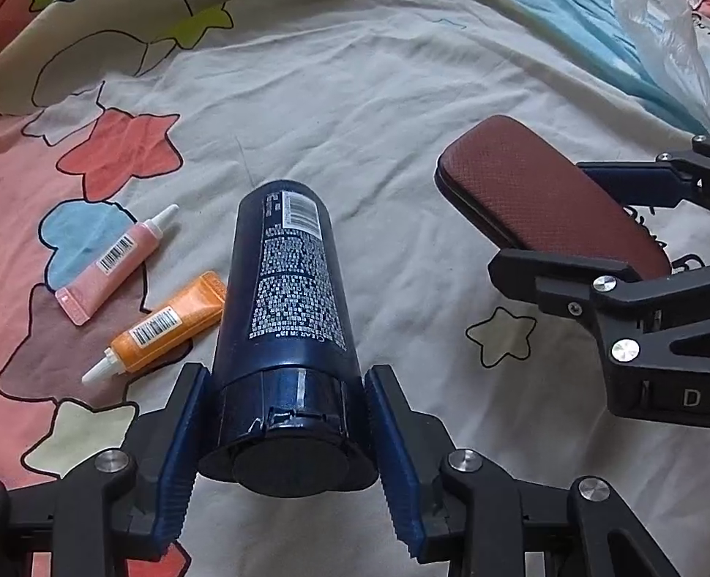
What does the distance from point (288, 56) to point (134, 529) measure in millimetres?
305

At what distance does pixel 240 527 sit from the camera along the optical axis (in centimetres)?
14.6

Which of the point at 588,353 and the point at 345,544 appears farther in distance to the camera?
the point at 588,353

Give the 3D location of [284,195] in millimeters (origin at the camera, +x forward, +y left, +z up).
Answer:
(172, 27, 37)

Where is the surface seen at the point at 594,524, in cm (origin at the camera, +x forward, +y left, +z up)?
(6.2, -4.3, -4.0)

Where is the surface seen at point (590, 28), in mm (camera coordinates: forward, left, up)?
(341, -240, 242)

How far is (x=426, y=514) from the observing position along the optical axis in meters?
0.07

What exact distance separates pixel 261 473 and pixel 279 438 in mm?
16

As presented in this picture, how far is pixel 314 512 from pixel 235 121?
0.21 m

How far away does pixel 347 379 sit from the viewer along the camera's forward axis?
0.11 metres

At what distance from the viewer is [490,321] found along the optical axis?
0.19 metres

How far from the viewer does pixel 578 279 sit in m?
0.13

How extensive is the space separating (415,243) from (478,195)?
6.2cm

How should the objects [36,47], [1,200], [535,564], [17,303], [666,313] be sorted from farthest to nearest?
[36,47] > [1,200] > [17,303] > [535,564] > [666,313]

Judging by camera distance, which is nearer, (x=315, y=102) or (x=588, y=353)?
(x=588, y=353)

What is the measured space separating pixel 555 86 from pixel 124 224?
29.8 centimetres

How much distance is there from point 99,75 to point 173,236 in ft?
0.59

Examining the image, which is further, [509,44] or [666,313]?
[509,44]

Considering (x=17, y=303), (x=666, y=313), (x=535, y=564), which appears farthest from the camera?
(x=17, y=303)

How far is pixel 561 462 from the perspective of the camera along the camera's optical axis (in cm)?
15.9

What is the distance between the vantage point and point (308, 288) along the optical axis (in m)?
0.13

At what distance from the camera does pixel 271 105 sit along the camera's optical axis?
0.26 m

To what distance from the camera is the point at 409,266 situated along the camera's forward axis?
205 mm
